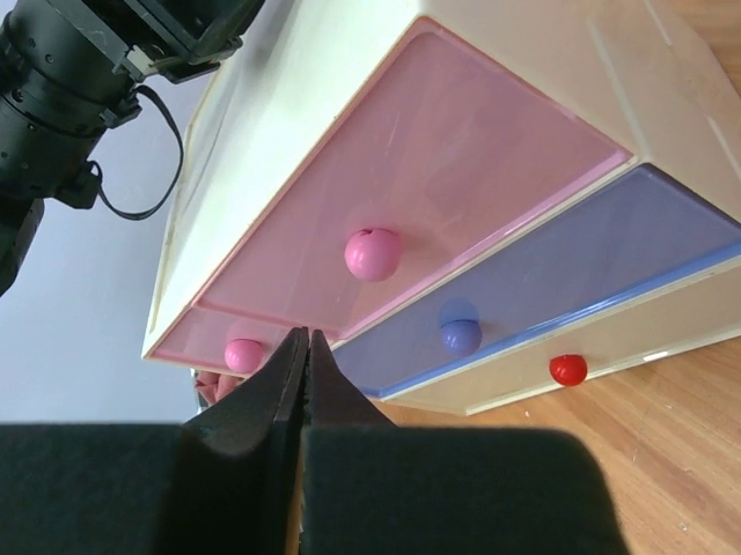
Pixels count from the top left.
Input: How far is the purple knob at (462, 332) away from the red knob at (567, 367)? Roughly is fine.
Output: In the real scene, the purple knob at (462, 332) and the red knob at (567, 367) are separated by 0.08 m, point to point.
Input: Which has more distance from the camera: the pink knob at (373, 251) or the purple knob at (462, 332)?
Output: Given the purple knob at (462, 332) and the pink knob at (373, 251), the farther one from the lens is the purple knob.
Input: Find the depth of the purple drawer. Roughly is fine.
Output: From the look of it, the purple drawer is 0.16 m from the camera.
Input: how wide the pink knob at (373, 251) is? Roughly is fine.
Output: The estimated width of the pink knob at (373, 251) is 0.02 m.
